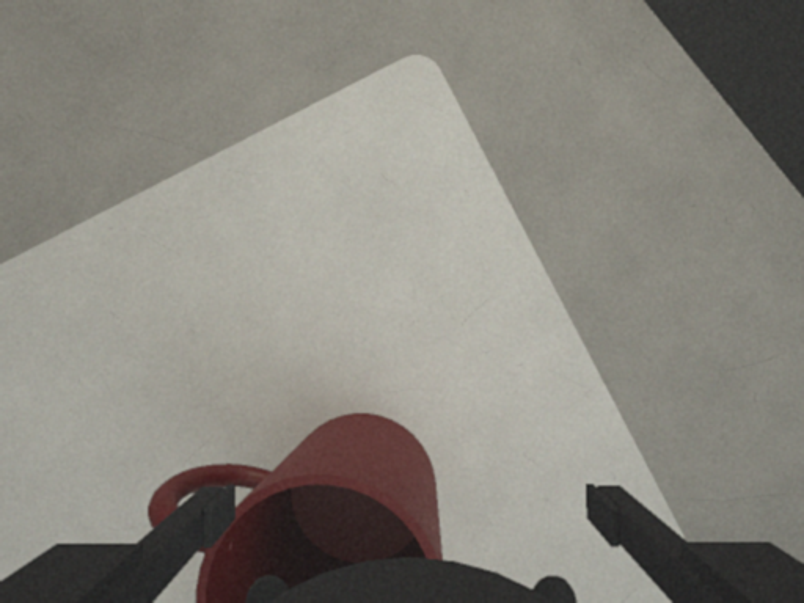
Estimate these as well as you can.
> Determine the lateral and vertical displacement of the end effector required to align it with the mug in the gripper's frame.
Left: 46 mm, down: 47 mm.
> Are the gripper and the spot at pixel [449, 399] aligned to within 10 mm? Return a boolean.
False
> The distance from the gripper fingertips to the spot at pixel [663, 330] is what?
170 mm.
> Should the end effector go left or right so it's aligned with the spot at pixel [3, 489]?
Left.
